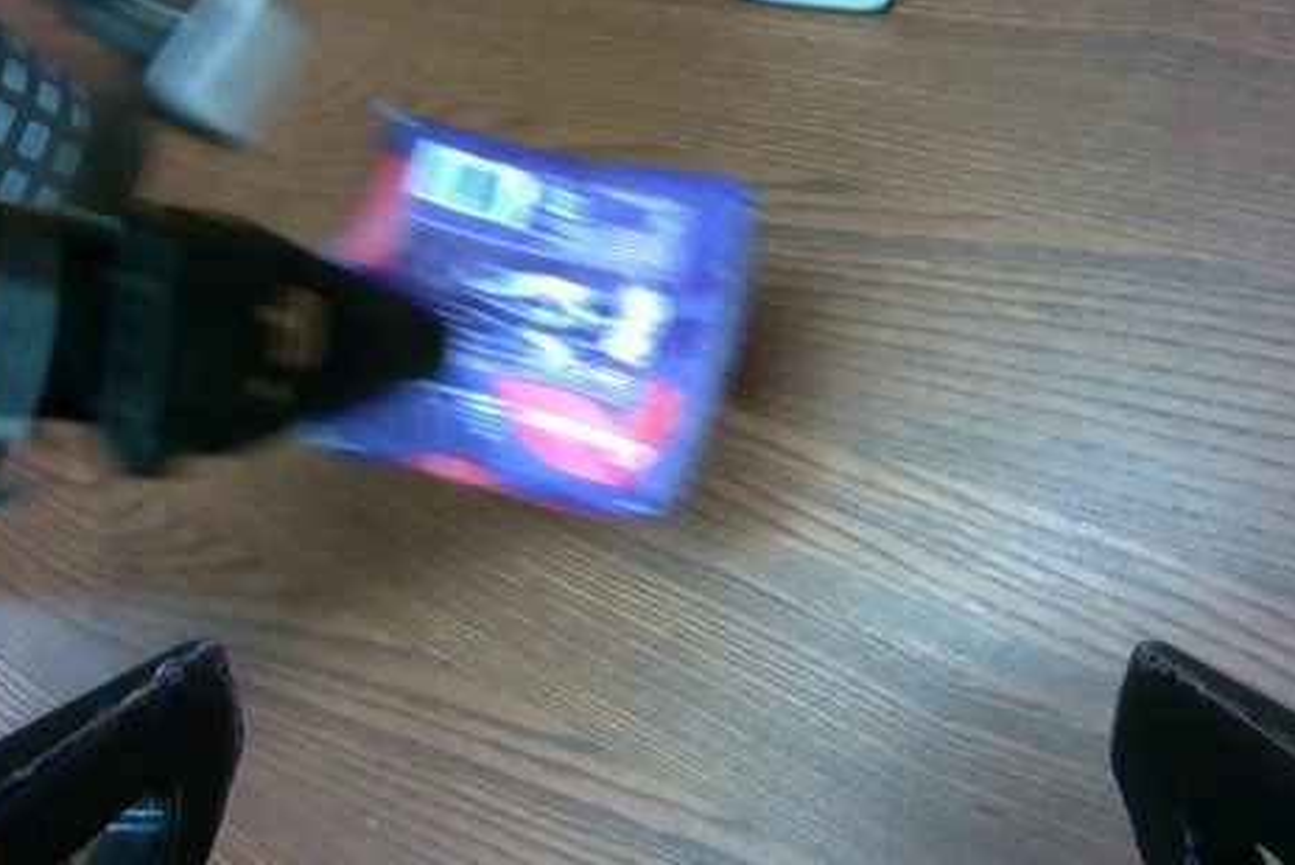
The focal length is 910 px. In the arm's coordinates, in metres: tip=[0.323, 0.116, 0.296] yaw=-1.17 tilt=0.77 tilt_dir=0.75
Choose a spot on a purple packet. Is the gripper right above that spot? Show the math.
Purple packet: pixel (571, 258)
Going straight down, the gripper lands at: (907, 641)
Gap right in the picture ≈ -0.090 m
Gap up in the picture ≈ 0.123 m
Picture right, in the arm's axes = (cos(yaw), sin(yaw)) = (cos(-1.17), sin(-1.17)) = (0.390, -0.921)
Picture up, in the arm's axes = (-sin(yaw), cos(yaw)) = (0.921, 0.390)
Move = gap right × picture right + gap up × picture up = -0.090 × (0.390, -0.921) + 0.123 × (0.921, 0.390) = (0.078, 0.131) m
Goal = tip + move = (0.323, 0.116) + (0.078, 0.131) = (0.401, 0.247) m
Length of the move = √(0.078² + 0.131²) = 0.152 m
Lined up (within 0.02 m)? 0.152 ≥ 0.02, so no
